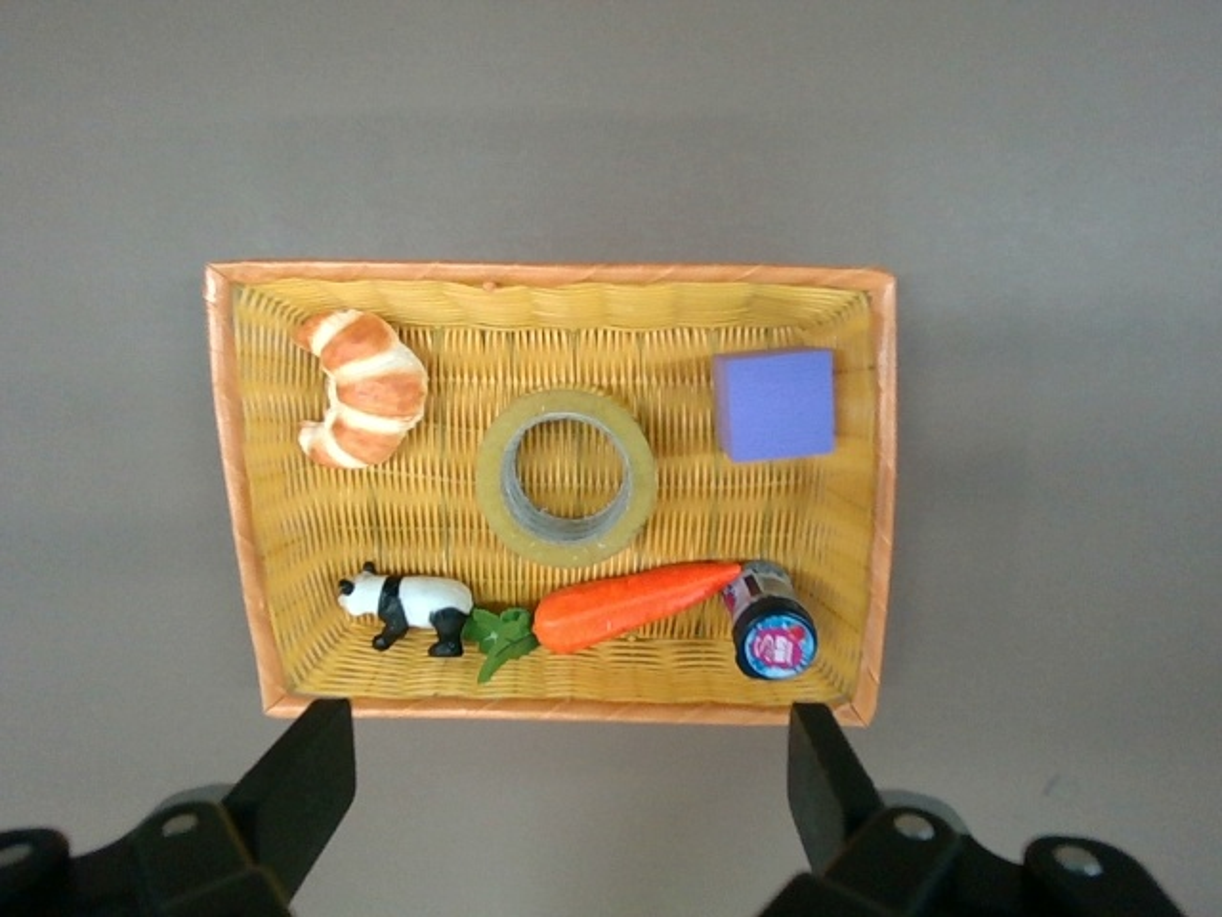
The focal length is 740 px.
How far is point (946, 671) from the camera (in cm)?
53.5
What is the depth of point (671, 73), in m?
0.455
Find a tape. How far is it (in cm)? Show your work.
Position in the image: (541, 535)
Edges: (476, 478), (655, 478)
Size in pixels = 655 - 476 = 179 px
Actual size ≈ 11.0 cm
Distance from the camera = focal length × actual size / size in pixels = 740 × 11.0 / 179 = 45.5 cm
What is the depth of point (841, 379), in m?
0.459
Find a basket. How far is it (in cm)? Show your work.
Position in the image: (631, 333)
Edges: (228, 489), (892, 496)
Size in pixels = √((892 - 228)² + (496 - 489)²) = 664 px
Actual size ≈ 39.8 cm
Distance from the camera = focal length × actual size / size in pixels = 740 × 39.8 / 664 = 44.4 cm
